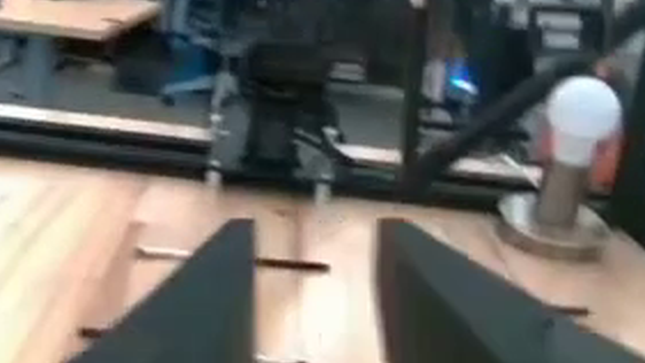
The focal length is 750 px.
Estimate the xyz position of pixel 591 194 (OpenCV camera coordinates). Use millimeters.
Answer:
(272, 11, 788)

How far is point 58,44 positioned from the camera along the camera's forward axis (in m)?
2.092

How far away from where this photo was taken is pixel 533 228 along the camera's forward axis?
69.5 cm

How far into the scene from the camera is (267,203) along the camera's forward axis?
0.706m

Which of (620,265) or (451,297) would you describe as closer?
(451,297)

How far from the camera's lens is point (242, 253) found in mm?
92

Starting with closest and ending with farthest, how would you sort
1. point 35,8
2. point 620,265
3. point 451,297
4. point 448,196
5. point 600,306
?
point 451,297 < point 600,306 < point 620,265 < point 448,196 < point 35,8

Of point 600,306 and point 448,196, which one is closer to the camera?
point 600,306

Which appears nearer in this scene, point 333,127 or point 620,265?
point 620,265

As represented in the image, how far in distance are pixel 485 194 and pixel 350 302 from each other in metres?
0.266

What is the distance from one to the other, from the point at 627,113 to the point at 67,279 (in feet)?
1.785

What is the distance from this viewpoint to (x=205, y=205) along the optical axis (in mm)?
677

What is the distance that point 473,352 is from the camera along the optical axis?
0.074 meters

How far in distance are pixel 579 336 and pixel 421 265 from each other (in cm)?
2.1

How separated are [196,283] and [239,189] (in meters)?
0.649

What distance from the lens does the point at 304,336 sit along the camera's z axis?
495 mm

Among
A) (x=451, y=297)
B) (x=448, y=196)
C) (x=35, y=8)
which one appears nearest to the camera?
(x=451, y=297)

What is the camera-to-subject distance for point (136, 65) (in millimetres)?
2283

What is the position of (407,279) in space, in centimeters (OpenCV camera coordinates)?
(1.0, 1.1, 9.1)

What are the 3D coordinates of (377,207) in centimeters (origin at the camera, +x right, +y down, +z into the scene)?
(5.2, 2.5, 73.8)

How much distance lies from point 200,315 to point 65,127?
75.4 centimetres

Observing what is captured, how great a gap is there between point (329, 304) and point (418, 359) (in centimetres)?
45.7

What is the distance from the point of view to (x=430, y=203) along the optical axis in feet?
2.492
